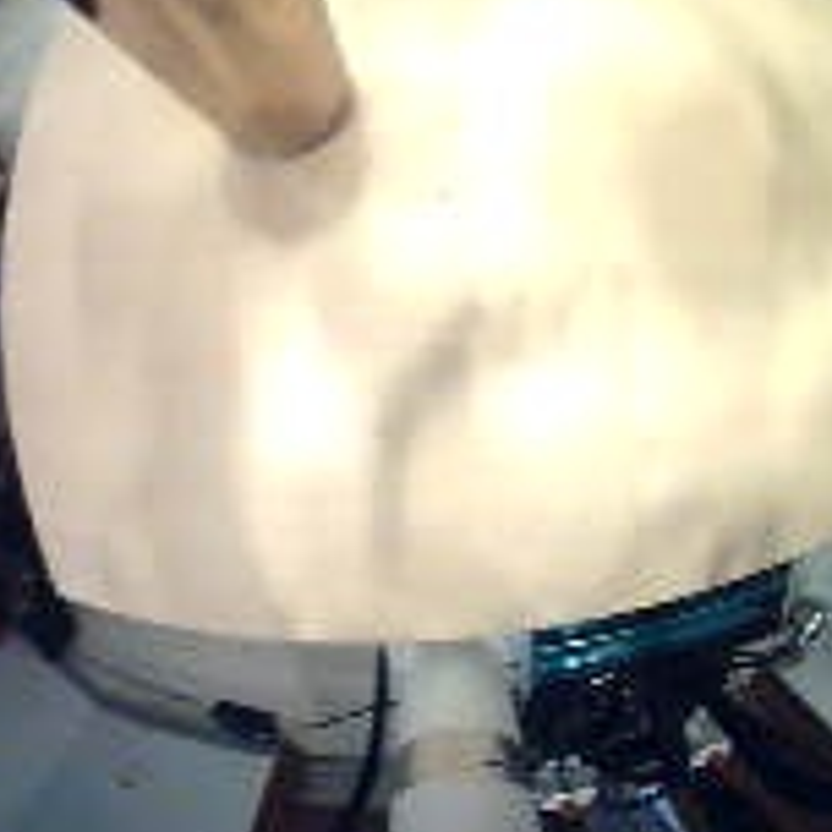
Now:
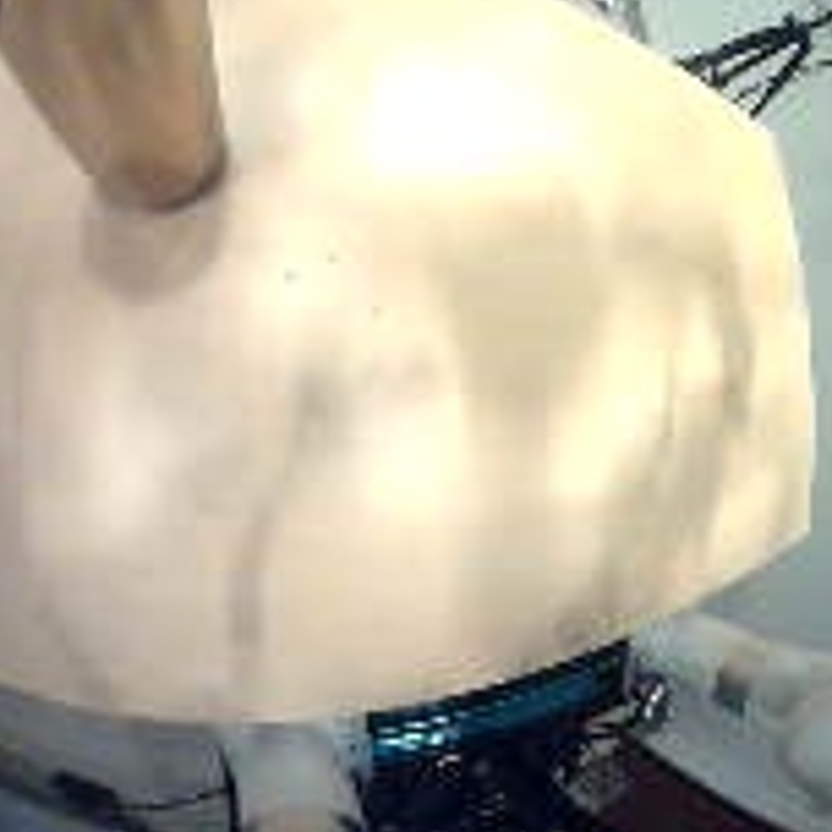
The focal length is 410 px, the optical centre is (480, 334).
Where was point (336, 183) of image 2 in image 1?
[460, 106]
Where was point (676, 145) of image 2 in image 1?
[807, 23]
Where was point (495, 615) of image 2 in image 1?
[651, 530]
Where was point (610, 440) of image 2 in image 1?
[771, 348]
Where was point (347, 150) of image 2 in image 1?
[465, 72]
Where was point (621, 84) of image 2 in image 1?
out of view
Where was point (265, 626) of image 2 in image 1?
[429, 539]
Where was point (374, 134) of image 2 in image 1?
[489, 51]
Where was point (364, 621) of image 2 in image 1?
[523, 533]
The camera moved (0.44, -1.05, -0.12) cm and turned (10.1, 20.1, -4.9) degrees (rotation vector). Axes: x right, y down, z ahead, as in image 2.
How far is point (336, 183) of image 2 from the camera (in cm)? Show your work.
In image 1: (460, 106)
Lens distortion: too large to triangulate
Estimated depth ≈ 28.7 cm
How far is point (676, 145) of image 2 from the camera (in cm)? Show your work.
In image 1: (807, 23)
Lens distortion: too large to triangulate
Estimated depth ≈ 49.6 cm
